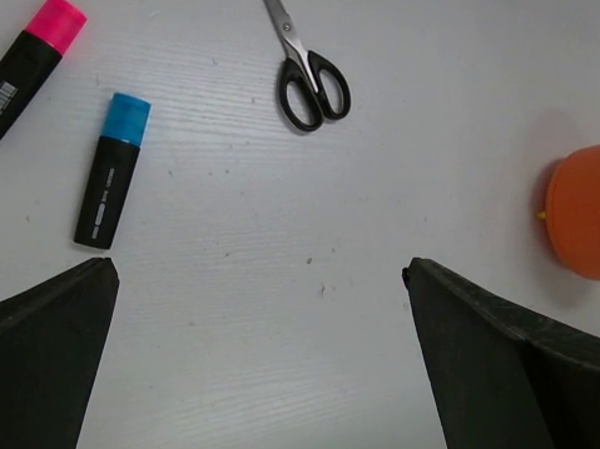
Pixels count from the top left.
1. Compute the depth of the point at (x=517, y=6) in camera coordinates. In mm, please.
That's 535 mm.
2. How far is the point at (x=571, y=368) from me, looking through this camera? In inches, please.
I'd estimate 2.8 in.
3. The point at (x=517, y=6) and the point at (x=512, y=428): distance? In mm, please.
Just about 561 mm.
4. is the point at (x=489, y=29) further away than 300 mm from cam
Yep.
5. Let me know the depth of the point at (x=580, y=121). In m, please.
About 0.577 m.
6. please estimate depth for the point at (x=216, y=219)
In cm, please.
The depth is 36.4 cm.
